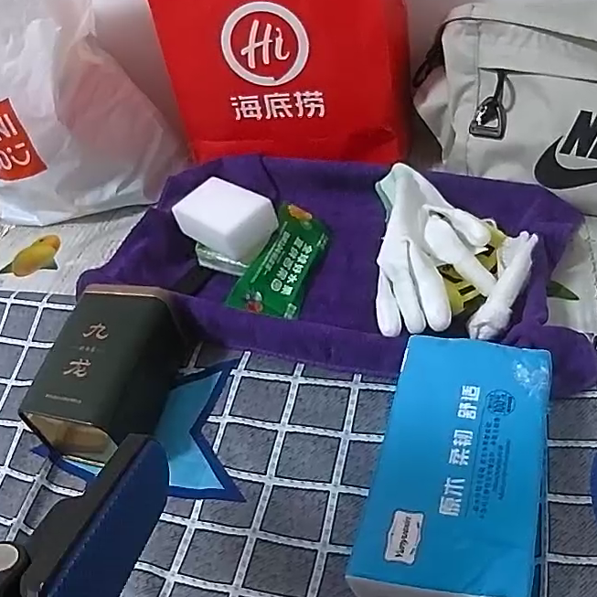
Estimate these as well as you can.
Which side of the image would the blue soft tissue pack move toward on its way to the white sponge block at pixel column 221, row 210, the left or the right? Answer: Left
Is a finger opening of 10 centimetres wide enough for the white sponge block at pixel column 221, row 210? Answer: Yes
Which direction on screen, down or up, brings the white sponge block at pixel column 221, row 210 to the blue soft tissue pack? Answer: Down
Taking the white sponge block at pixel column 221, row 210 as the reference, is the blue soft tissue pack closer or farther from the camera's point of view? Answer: Closer
